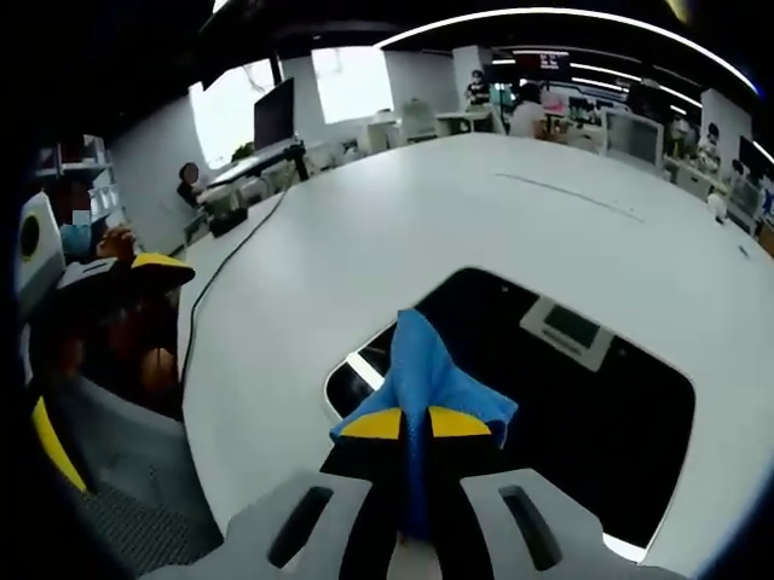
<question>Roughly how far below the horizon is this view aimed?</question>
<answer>39 deg.</answer>
